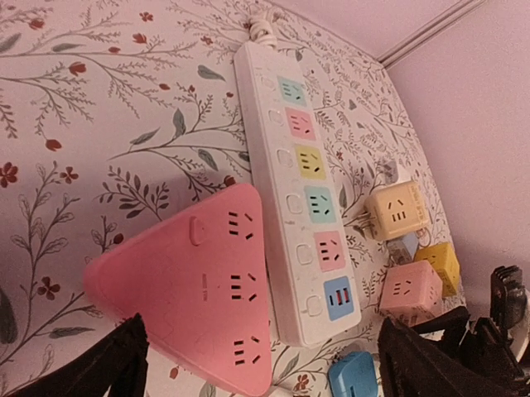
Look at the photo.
(1) If this photo were rotated 90 degrees clockwise, would the beige adapter at pixel (396,208) end up below or above the pink adapter at pixel (192,273)?
Solution: below
(2) Were the photo reflected across its horizontal midline, where would the beige adapter at pixel (396,208) end up, left or right?
Solution: right
